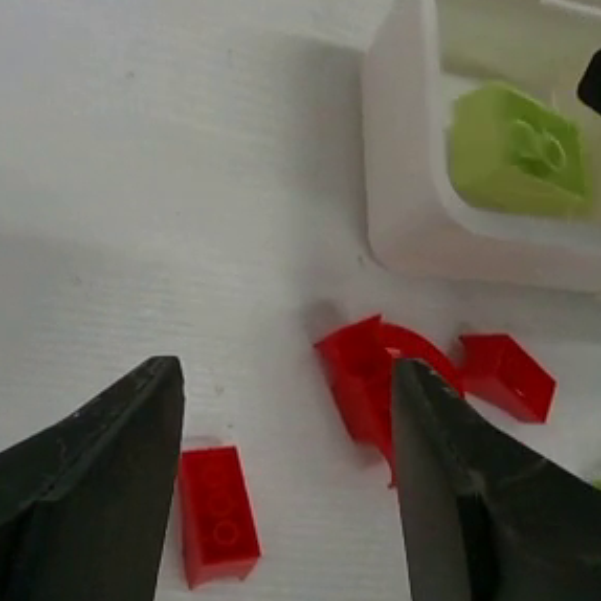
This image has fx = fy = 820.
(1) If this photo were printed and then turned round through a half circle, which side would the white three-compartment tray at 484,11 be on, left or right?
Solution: left
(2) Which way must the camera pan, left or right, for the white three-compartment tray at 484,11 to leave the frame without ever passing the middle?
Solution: left
